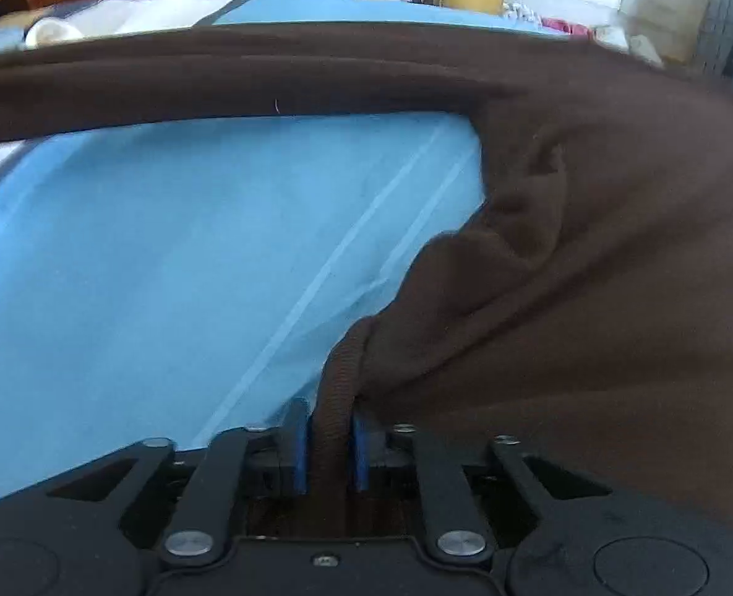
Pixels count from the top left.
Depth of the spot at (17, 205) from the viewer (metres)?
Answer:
0.284 m
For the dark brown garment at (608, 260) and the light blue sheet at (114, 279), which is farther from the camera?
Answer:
the light blue sheet
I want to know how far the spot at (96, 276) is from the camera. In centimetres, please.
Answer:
23.8 cm
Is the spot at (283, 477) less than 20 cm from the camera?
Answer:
yes
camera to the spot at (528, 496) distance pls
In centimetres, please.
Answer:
6.9 cm
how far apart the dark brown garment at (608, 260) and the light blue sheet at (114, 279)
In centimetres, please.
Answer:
26.3 cm
